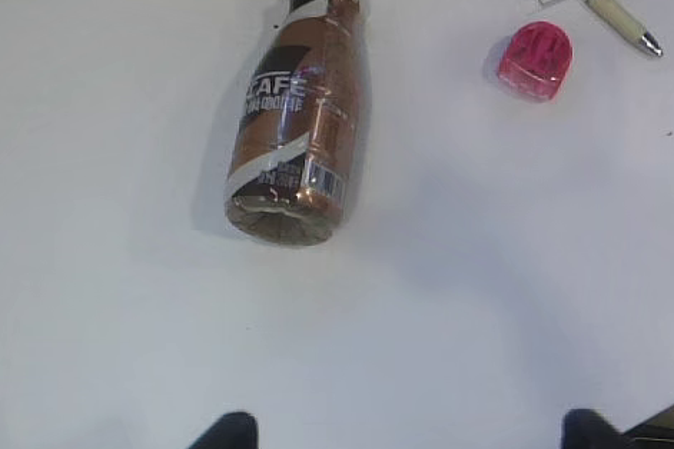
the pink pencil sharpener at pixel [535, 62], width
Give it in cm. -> About 3.5 cm
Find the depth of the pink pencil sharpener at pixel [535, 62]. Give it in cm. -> About 39.6 cm
